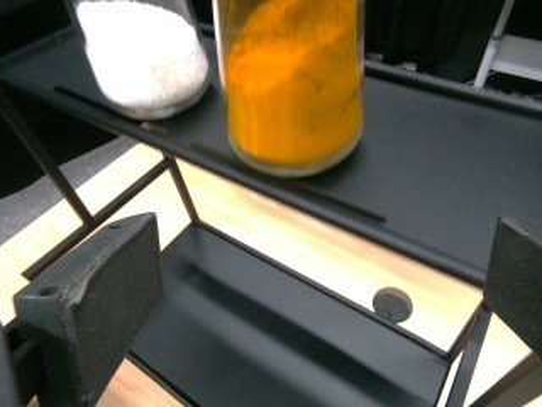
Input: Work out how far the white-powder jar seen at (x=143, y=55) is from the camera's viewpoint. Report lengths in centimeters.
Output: The depth is 18.8 cm.
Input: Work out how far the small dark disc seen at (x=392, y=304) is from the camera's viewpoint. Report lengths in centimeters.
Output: The depth is 43.2 cm.
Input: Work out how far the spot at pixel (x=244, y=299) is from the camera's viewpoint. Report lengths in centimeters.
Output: The depth is 44.5 cm.
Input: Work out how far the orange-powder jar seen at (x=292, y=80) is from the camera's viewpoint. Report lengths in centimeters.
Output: The depth is 13.9 cm.
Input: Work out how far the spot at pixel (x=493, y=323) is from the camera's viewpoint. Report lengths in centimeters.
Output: The depth is 40.6 cm.
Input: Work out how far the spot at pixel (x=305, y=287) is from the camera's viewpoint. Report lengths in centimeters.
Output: The depth is 44.8 cm.
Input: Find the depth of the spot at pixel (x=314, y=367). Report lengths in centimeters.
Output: Maybe 38.4 cm.
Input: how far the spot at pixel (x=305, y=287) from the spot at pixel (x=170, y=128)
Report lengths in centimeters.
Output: ~29.6 cm
